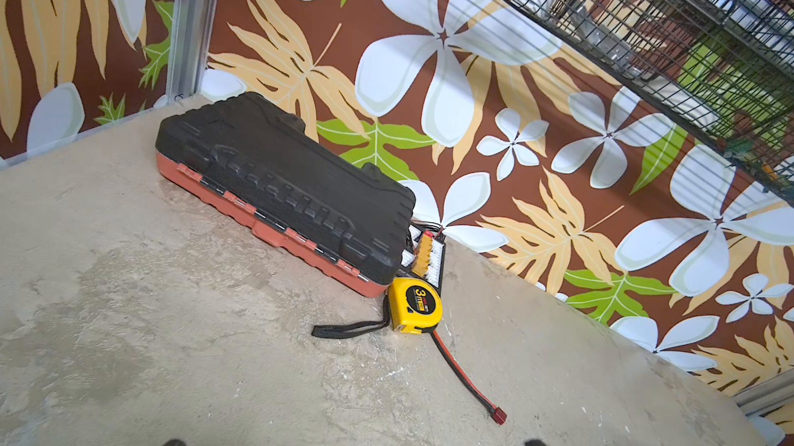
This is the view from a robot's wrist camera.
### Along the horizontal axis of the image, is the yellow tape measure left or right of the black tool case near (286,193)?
Right.

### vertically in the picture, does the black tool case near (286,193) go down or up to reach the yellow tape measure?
Down.

